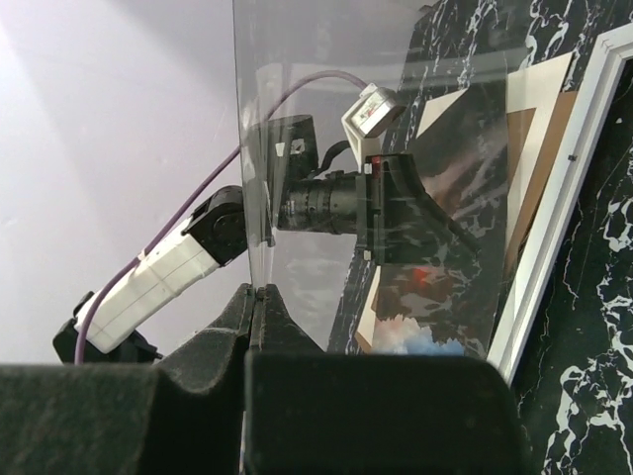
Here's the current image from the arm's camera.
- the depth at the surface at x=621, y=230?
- 339mm, roughly.
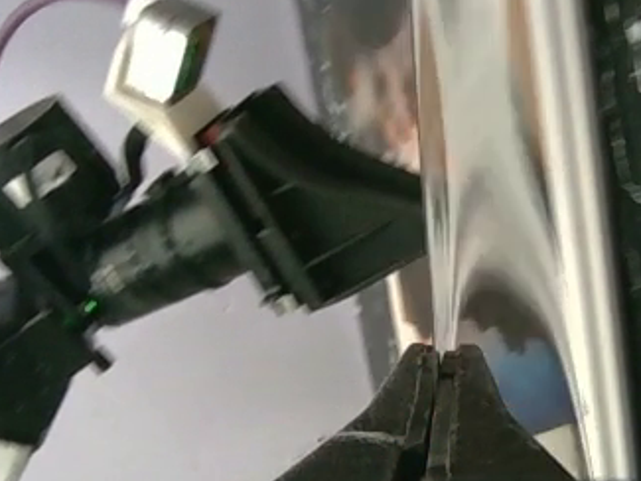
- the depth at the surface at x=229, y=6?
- 871mm, roughly.
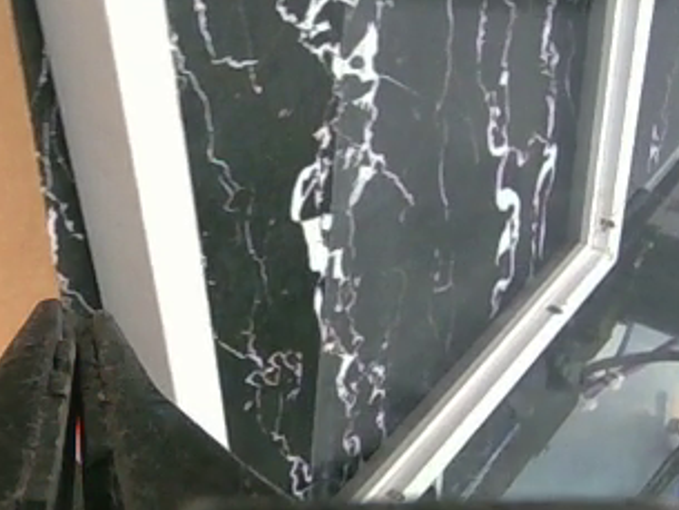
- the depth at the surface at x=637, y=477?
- 998mm, roughly.
